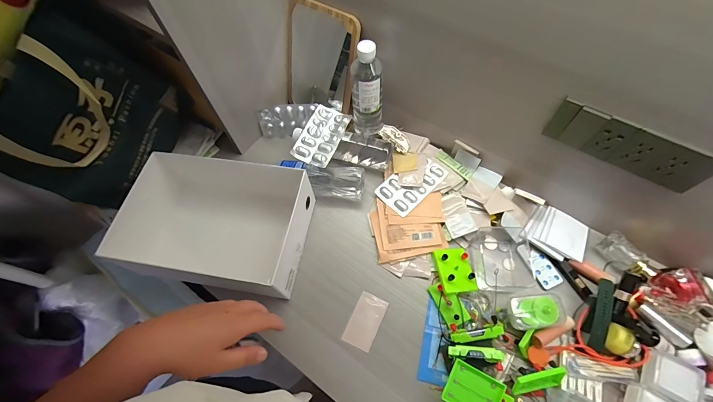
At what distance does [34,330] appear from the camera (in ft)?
2.01

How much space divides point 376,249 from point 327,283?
0.11 metres

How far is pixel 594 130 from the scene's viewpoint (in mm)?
446

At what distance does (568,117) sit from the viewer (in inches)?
17.96

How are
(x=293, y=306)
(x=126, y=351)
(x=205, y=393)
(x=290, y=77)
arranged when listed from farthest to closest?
(x=290, y=77) > (x=293, y=306) > (x=126, y=351) > (x=205, y=393)

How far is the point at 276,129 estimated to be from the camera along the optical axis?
71.9 centimetres

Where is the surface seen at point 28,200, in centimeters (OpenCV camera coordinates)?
(-71.9, -0.1, 70.0)

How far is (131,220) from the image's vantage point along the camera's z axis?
0.56m

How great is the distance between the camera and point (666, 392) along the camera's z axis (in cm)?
44.2

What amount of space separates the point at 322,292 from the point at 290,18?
0.53 meters

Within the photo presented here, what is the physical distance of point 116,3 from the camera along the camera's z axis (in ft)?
1.92

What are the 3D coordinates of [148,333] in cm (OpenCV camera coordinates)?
(-20.1, 12.8, 30.9)

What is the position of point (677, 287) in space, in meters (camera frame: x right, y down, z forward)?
(0.509, 0.137, 0.505)

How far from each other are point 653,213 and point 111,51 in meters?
0.99

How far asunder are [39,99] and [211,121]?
277 mm

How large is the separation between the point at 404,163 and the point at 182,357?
49.3cm

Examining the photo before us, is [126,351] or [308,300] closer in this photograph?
[126,351]

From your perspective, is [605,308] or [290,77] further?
[290,77]

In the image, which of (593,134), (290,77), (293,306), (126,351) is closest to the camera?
(126,351)

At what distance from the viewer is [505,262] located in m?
0.57

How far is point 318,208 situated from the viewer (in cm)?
64.7

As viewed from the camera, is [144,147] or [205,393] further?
[144,147]

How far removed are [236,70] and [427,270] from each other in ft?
1.67
